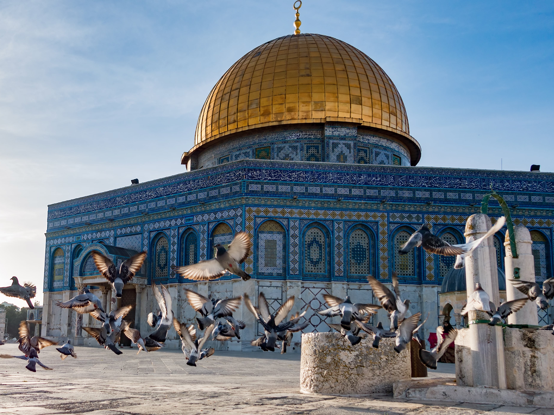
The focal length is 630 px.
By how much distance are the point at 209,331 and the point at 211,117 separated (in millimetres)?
17886

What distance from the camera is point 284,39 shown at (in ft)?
80.8

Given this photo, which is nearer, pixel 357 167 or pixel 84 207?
pixel 357 167

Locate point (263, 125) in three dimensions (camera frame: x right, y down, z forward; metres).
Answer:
(-0.48, -2.85, 21.90)

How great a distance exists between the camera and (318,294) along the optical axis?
18.5 meters

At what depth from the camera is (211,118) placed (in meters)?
23.8

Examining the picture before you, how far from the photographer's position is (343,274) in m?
18.7

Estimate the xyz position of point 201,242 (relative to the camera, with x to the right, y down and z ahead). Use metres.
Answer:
(-2.33, 1.08, 19.51)

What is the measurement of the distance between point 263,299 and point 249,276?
58 cm

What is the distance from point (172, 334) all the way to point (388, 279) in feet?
22.6

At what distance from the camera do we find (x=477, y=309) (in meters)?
6.59

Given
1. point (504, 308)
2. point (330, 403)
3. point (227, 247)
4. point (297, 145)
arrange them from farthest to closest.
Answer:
point (297, 145), point (227, 247), point (504, 308), point (330, 403)

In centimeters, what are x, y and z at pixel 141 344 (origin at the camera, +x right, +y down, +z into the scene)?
(-148, 150, 689)

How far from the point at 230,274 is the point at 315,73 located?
841cm

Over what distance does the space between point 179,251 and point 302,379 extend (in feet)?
45.1

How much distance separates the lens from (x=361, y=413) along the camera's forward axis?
5.13 meters

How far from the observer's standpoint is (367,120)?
73.1ft

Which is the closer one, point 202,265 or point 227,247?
point 202,265

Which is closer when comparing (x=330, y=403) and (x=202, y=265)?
(x=330, y=403)

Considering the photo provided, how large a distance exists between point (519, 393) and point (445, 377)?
2.27 metres

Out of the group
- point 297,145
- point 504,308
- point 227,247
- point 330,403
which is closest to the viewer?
point 330,403

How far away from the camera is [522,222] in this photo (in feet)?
62.6

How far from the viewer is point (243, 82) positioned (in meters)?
23.3
